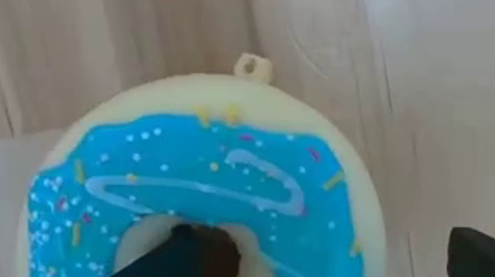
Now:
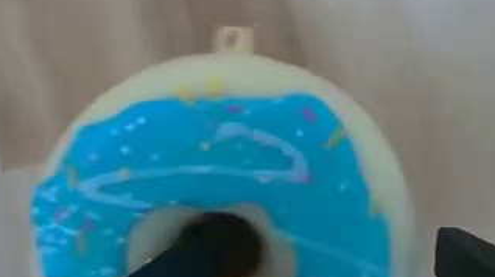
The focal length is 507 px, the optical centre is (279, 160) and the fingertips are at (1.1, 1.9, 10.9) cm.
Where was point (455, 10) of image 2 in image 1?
[410, 23]
